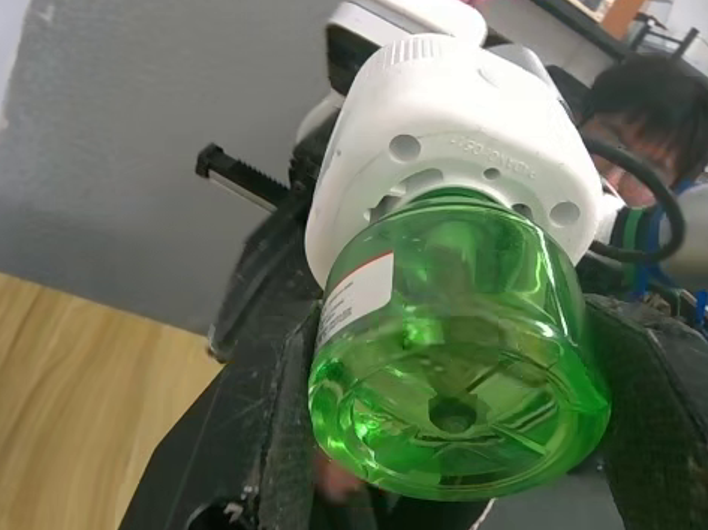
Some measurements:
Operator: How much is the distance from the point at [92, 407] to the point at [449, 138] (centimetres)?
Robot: Roughly 41.9cm.
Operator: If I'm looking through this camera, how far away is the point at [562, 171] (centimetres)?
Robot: It's roughly 10.5cm from the lens.
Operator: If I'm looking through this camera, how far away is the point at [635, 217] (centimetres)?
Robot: It's 36.0cm away.
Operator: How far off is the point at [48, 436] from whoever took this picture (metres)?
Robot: 0.410m or so.
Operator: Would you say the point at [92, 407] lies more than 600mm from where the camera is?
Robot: no
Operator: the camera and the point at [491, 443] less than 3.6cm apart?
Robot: no
